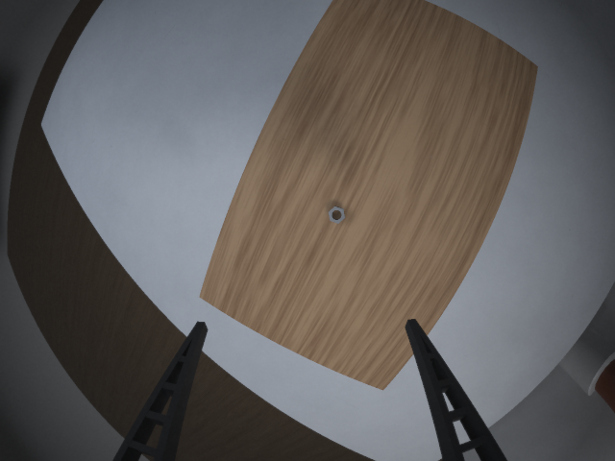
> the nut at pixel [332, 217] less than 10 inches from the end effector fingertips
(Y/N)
Y.
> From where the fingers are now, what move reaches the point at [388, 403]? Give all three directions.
3.7 inches to the right; 7.4 inches down; 0.9 inches forward.
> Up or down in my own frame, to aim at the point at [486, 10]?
Up.
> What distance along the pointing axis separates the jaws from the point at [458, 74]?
Approximately 5.7 inches.
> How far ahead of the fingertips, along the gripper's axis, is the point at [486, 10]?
Approximately 6.7 inches.
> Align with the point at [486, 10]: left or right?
Right.
